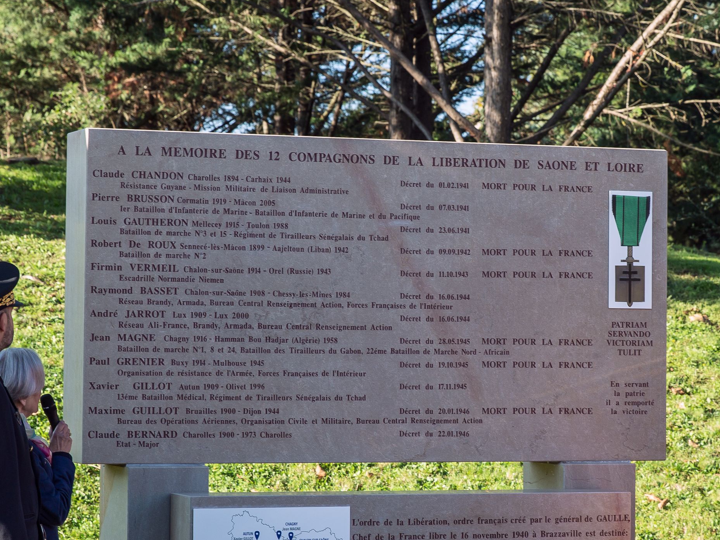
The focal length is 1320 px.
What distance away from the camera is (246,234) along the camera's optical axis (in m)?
6.10

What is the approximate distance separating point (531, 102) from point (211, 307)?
13.8 m

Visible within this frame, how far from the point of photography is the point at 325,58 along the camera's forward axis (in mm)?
18570

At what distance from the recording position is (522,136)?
15.5 m

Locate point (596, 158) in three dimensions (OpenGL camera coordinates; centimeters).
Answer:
(119, 56, -660)

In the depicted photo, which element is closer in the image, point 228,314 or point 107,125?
point 228,314

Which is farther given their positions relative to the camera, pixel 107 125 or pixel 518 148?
pixel 107 125

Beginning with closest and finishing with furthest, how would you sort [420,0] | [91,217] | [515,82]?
[91,217]
[420,0]
[515,82]

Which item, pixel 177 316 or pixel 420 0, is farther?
pixel 420 0

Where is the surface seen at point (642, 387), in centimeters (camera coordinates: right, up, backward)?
(142, -59, -657)

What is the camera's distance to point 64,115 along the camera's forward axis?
19.6 metres

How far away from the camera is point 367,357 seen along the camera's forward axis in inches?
245

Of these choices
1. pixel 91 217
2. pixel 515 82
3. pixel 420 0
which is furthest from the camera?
pixel 515 82

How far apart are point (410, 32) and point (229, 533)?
11.3 m

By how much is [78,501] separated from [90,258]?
394 cm

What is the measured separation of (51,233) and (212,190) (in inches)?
388

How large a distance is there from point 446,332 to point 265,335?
2.90 ft

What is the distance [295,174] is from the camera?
244 inches

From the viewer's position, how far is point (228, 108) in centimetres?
2156

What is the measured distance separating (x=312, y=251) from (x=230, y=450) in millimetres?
997

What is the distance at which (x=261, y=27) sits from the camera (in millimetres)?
17330

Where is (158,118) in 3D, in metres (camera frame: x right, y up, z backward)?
(-3.01, 2.27, -19.85)

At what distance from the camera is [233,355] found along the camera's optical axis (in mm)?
6032
